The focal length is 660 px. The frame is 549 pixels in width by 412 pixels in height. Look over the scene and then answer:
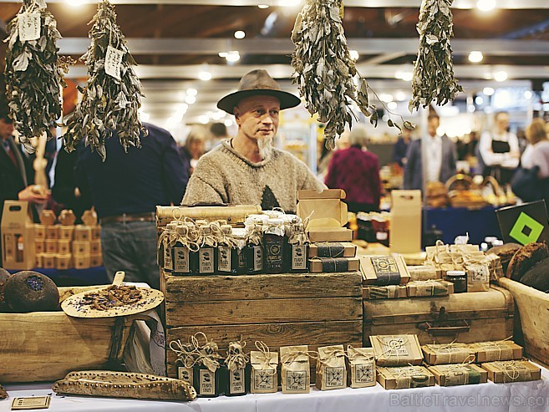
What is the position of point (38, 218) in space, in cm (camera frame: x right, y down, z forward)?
(-192, 10, 537)

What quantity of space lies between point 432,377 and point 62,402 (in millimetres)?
1247

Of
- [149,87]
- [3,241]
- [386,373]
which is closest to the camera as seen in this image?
[386,373]

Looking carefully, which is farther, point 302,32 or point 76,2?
point 76,2

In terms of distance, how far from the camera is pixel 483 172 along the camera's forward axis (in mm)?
10132

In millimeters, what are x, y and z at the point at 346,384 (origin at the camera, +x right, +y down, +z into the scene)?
(247, 615, 2284)

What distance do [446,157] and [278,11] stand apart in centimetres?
500

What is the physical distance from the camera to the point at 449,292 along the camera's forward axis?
257cm

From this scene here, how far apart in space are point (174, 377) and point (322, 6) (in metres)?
1.40

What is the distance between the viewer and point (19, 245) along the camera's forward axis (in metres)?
5.03

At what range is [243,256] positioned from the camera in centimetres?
234

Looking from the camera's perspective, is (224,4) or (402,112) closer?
(224,4)

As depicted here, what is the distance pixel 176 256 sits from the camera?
231 centimetres

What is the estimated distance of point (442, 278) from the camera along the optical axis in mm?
2676

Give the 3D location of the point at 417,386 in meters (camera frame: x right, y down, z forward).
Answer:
(0.49, 0.62, 2.28)

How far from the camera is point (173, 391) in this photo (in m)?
2.16

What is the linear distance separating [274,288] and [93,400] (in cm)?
71

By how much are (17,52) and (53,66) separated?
0.41 ft

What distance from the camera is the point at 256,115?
10.9ft

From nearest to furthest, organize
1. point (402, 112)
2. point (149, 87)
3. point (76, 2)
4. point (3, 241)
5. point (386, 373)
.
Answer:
1. point (386, 373)
2. point (76, 2)
3. point (3, 241)
4. point (149, 87)
5. point (402, 112)

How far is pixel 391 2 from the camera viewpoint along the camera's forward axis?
4.39m

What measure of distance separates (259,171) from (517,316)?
1.39m

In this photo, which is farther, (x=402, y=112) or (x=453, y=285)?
(x=402, y=112)
